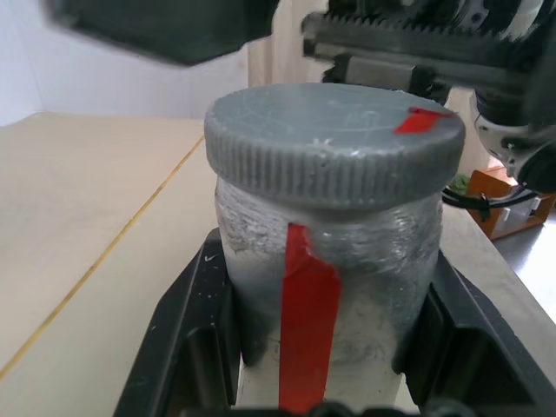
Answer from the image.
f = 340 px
Guess how far point x=22, y=351 is from the lens. Give it in centimetres. Just the number. 23.3
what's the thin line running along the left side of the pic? a yellow line on the pale tabletop
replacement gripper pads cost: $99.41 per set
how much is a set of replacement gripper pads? $99.41
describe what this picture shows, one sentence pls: A close-up from a gripper camera of a lidded jar marked with red tape between black gripper fingers, with a pale tabletop and some robot hardware behind it.
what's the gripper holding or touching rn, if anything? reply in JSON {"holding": "clear jar with a grey screw lid and red tape"}
